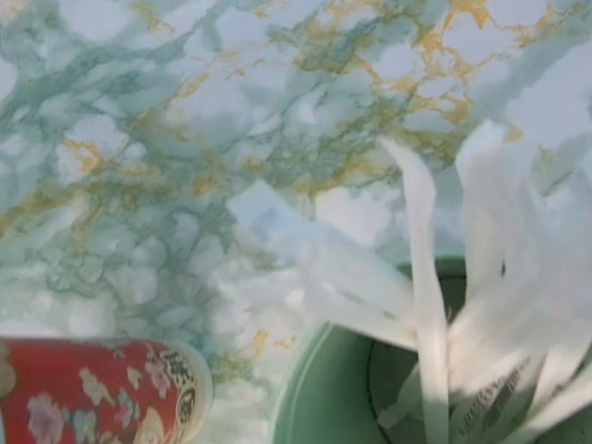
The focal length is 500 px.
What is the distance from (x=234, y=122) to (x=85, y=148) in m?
0.103

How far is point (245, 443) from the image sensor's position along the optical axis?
302 millimetres

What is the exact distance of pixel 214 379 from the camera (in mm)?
314

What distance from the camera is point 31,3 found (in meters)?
0.402

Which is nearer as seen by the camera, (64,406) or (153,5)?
(64,406)

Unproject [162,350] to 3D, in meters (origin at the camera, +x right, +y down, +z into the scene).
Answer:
(-0.066, 0.063, 0.283)

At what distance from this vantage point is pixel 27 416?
183 millimetres

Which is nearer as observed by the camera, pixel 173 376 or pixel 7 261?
pixel 173 376

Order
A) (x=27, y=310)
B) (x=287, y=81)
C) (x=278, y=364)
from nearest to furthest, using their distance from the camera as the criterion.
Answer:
(x=278, y=364) < (x=287, y=81) < (x=27, y=310)

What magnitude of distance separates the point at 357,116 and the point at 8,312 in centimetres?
24.9

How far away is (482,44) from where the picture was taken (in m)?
0.298

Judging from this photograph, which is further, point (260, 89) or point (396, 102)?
point (260, 89)

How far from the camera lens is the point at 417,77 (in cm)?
30.7

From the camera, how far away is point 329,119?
12.55 inches

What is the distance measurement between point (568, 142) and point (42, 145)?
344 millimetres

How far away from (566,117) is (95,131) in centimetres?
30.7

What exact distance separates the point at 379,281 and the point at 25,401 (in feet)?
0.418

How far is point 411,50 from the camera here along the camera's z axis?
0.311 metres

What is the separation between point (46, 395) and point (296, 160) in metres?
0.178

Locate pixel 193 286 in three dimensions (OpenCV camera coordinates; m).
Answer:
(-0.058, 0.037, 0.327)

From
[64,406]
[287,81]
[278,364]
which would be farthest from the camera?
[287,81]

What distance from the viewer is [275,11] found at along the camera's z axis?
344 millimetres

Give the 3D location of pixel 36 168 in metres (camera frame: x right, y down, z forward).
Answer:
(-0.166, -0.034, 0.373)
